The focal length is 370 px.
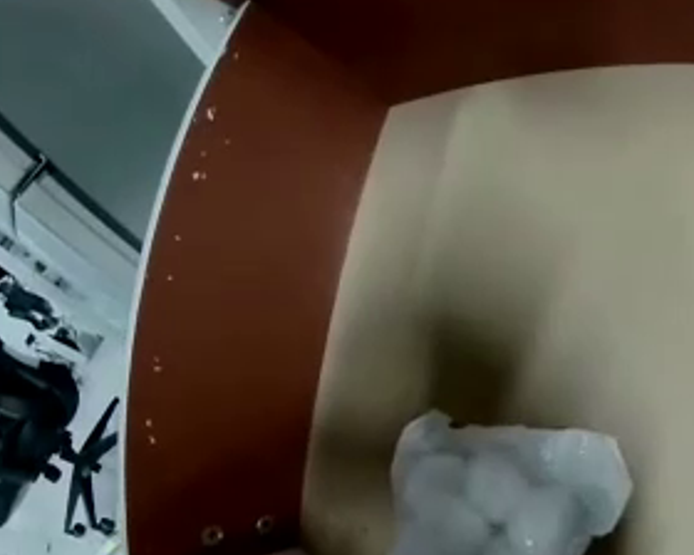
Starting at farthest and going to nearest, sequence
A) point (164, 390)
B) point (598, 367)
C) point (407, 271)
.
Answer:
point (407, 271), point (164, 390), point (598, 367)

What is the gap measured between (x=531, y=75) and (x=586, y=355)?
0.487ft

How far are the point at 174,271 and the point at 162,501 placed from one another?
0.327 ft

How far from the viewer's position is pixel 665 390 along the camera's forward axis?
10.1cm

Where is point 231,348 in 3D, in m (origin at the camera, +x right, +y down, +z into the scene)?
(-0.055, 0.031, 0.180)

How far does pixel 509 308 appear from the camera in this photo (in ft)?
0.508

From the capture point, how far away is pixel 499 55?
17.6cm

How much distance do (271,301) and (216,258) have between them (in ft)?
0.111

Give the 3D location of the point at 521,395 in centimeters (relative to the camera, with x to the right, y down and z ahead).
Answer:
(7.1, 4.7, 13.7)

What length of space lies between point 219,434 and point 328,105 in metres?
0.179

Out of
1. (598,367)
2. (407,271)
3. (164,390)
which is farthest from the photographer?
(407,271)

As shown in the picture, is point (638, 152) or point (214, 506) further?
point (214, 506)

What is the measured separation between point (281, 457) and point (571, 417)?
15.0cm

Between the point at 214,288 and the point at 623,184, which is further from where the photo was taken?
the point at 214,288

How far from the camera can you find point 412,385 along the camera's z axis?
17.3cm

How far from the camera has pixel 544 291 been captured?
0.485 feet

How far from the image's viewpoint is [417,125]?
0.222 meters

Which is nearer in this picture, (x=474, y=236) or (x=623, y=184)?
(x=623, y=184)

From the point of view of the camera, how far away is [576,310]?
0.136 meters

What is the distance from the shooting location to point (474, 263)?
173 mm

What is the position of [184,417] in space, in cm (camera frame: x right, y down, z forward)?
(-7.5, 5.7, 16.2)

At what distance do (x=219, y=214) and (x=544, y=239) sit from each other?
145 mm

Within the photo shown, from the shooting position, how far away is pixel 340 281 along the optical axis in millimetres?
224
